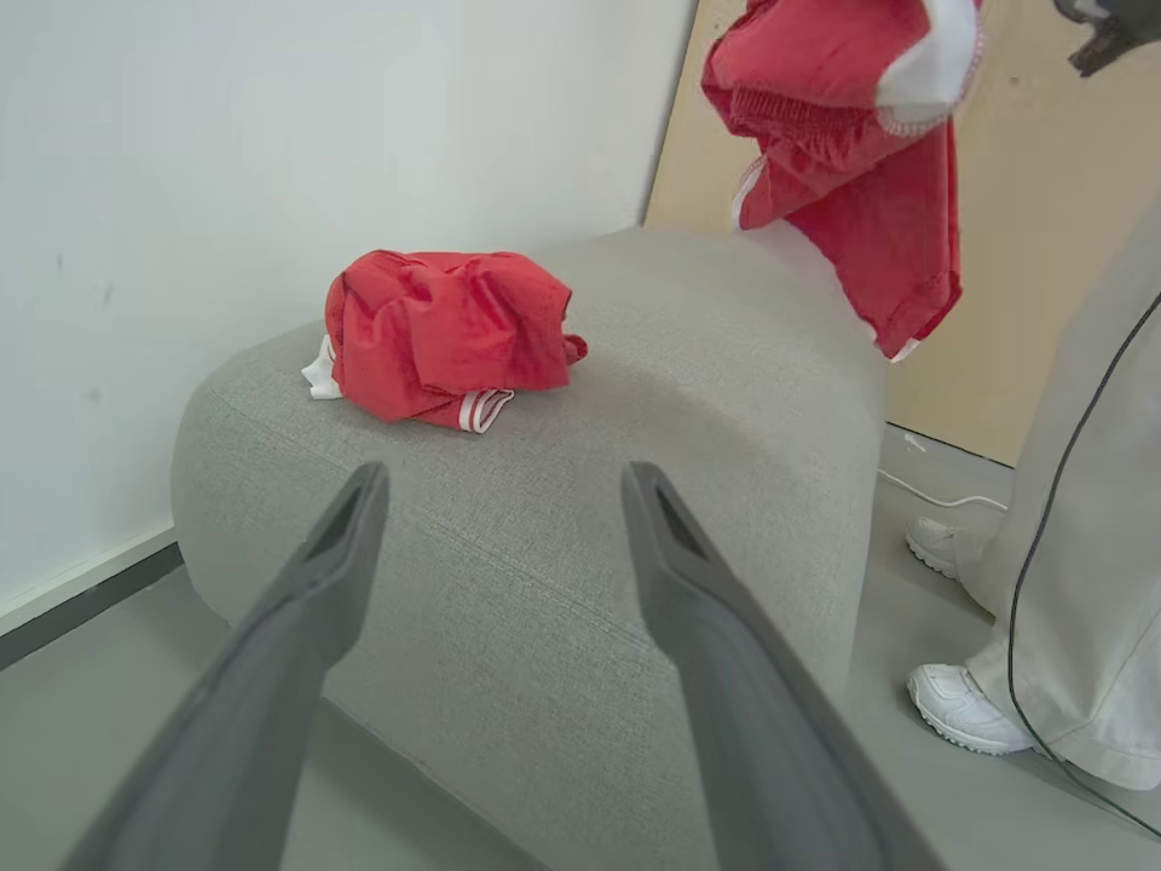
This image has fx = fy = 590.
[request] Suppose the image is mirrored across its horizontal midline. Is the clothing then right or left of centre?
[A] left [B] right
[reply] B
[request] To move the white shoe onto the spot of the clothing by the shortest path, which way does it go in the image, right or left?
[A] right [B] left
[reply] A
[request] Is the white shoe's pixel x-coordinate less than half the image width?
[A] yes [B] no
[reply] B
